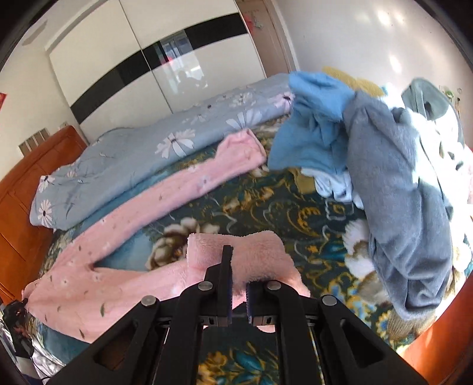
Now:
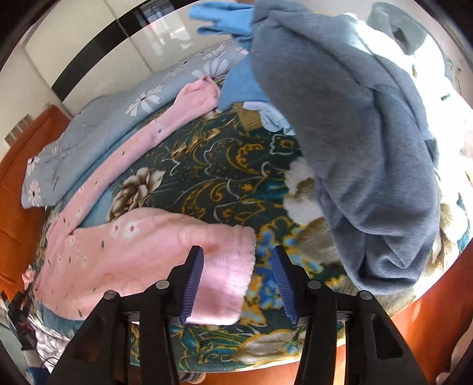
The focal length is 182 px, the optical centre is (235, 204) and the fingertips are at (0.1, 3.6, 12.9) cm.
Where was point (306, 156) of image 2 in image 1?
[371, 225]
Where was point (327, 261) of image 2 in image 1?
[379, 302]
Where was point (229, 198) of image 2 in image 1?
[298, 258]
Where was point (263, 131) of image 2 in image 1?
[317, 195]
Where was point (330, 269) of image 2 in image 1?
[381, 308]
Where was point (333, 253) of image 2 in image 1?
[383, 295]
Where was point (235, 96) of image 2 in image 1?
[292, 160]
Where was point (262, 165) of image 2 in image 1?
[322, 229]
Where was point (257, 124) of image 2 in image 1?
[312, 188]
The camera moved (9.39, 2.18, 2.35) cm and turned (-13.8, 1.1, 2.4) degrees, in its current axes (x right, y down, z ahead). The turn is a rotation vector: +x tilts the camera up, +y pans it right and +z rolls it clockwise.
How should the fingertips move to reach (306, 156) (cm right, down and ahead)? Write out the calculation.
Match in image 1: (371, 225)
Lens distortion: too large to triangulate
Depth ≈ 14.2 cm
Right of the camera ≈ 6.0 cm
Down from the camera ≈ -4.0 cm
From the fingertips = (right, down, depth) − fingertips = (6.0, -4.0, 14.2) − (0.1, 3.6, 12.9) = (5.9, -7.6, 1.3) cm
Would the fingertips close on that exact spot? no
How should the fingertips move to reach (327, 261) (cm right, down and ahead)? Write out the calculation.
Match in image 1: (379, 302)
Lens distortion: too large to triangulate
Depth ≈ 15.2 cm
Right of the camera ≈ 8.8 cm
Down from the camera ≈ 5.5 cm
From the fingertips = (right, down, depth) − fingertips = (8.8, 5.5, 15.2) − (0.1, 3.6, 12.9) = (8.7, 1.9, 2.3) cm
Would the fingertips close on that exact spot? no
